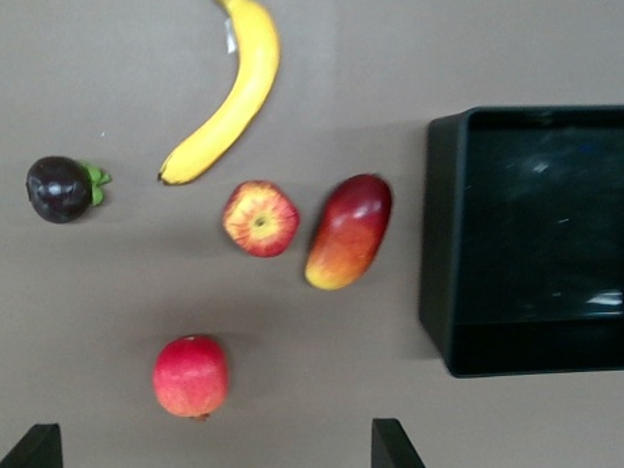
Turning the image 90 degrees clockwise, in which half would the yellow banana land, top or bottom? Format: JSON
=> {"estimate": "top"}
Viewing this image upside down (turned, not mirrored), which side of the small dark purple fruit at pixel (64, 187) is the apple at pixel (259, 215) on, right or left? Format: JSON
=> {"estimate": "left"}
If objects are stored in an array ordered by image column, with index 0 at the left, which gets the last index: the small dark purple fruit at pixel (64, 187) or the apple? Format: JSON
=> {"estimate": "the apple"}
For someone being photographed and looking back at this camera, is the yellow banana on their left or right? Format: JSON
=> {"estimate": "right"}
